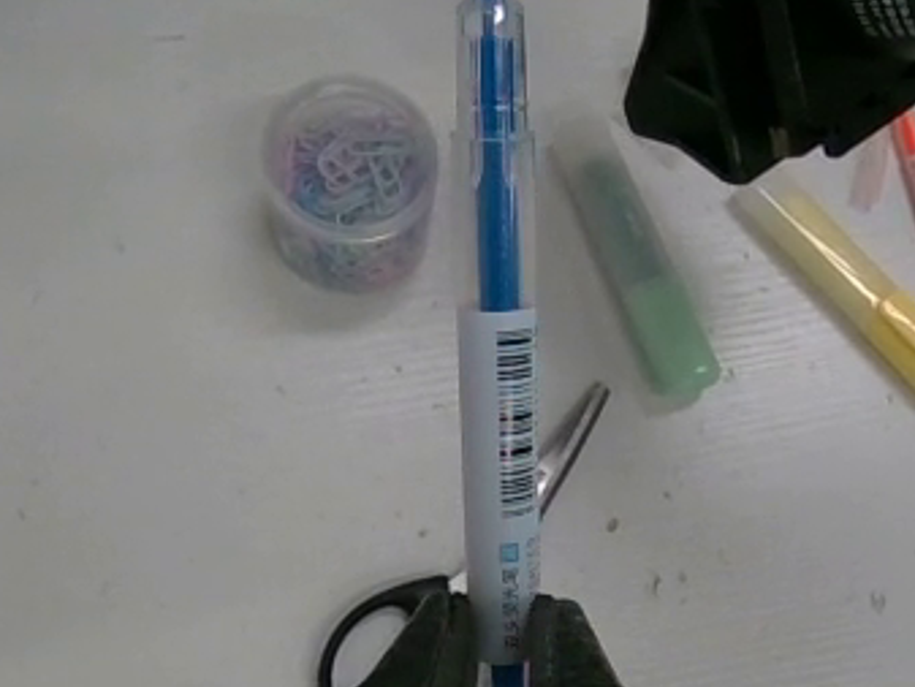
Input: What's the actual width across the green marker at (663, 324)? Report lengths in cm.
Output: Somewhere near 2.5 centimeters.
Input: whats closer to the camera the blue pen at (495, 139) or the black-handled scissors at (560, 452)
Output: It looks like the blue pen is nearer.
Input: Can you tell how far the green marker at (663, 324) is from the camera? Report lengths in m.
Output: Maybe 0.405 meters.
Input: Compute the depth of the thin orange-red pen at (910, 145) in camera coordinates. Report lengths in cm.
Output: The depth is 45.1 centimeters.
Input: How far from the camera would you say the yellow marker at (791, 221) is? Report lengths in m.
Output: About 0.428 meters.
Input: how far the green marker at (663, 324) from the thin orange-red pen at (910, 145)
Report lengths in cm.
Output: Roughly 14.6 centimeters.
